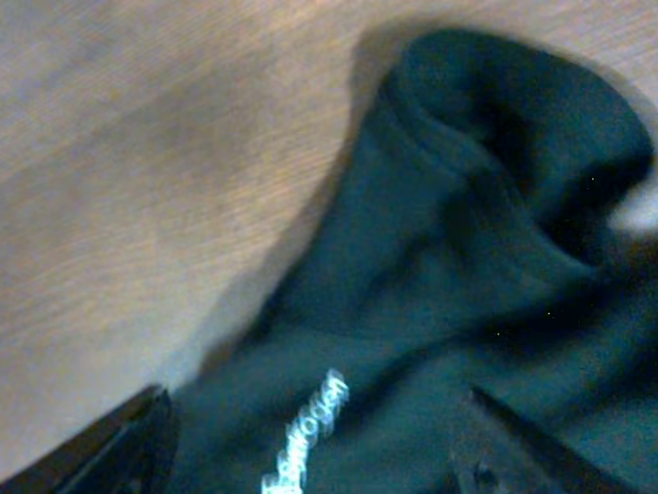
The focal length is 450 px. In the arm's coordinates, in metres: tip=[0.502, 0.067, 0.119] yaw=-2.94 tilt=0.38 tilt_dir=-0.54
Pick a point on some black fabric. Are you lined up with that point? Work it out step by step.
Black fabric: at (451, 290)
Going straight down, the gripper lands at: (383, 283)
Gap right in the picture ≈ 0.029 m
Gap up in the picture ≈ -0.001 m
Picture right, in the arm's axes = (cos(yaw), sin(yaw)) = (cos(-2.94), sin(-2.94)) = (-0.980, -0.200)
Picture up, in the arm's axes = (-sin(yaw), cos(yaw)) = (0.200, -0.980)
Move = gap right × picture right + gap up × picture up = 0.029 × (-0.980, -0.200) + (-0.001) × (0.200, -0.980) = (-0.029, -0.005) m
Goal = tip + move = (0.502, 0.067) + (-0.029, -0.005) = (0.473, 0.062) m
Length of the move = √((-0.029)² + (-0.005)²) = 0.029 m
Lined up (within 0.02 m)? 0.029 ≥ 0.02, so no
